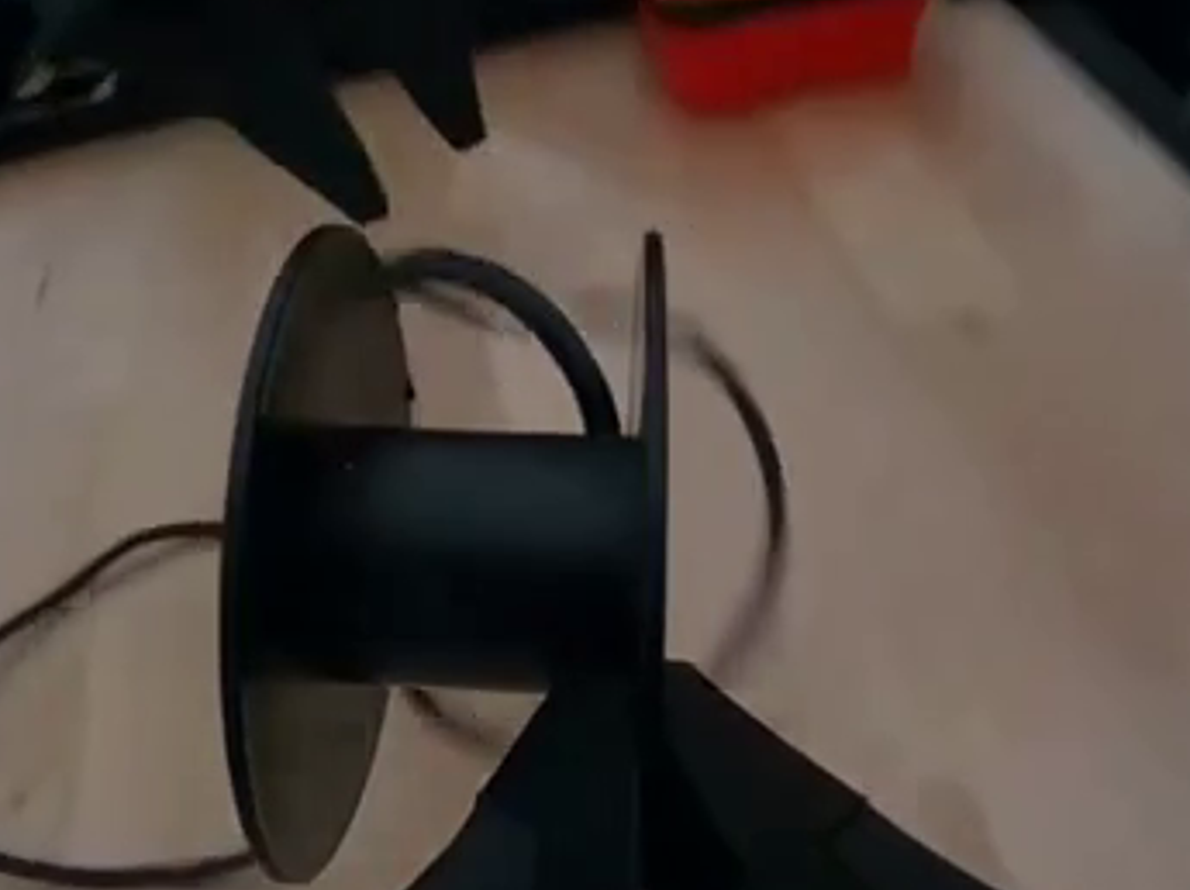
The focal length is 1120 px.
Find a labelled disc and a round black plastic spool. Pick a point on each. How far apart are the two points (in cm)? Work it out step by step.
Labelled disc: pixel (329, 360), depth ≈ 12.5 cm
Round black plastic spool: pixel (443, 557), depth ≈ 11.4 cm
Gap across the image ≈ 2.6 cm
Depth gap = 12.5 - 11.4 = 1.1 cm
Total distance = √(gap across the image² + depth gap²) = √(2.6² + 1.1²) = 2.8 cm
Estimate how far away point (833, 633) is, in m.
0.28
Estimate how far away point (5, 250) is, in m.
0.47
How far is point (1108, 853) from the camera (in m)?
0.24
